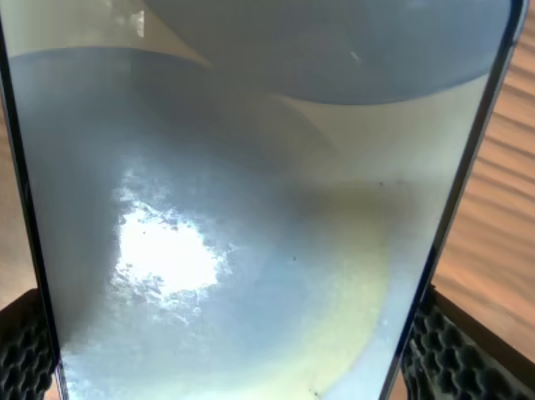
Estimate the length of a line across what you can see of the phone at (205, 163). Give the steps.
Physical size ≈ 7.4 cm
Endpoints: (14, 160), (469, 169)
Apparent size = √((469 − 14)² + (169 − 160)²) = 455 px
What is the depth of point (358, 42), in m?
0.061
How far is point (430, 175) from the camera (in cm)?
7.1
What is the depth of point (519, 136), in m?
0.145
